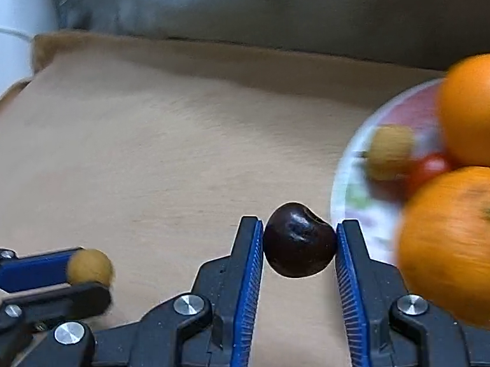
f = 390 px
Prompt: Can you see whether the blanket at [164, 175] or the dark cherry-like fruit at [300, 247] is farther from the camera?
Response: The blanket is further.

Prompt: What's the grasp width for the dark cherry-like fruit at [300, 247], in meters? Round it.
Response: Probably around 0.02 meters.

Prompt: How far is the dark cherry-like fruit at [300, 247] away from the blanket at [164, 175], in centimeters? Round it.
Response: approx 18 centimeters

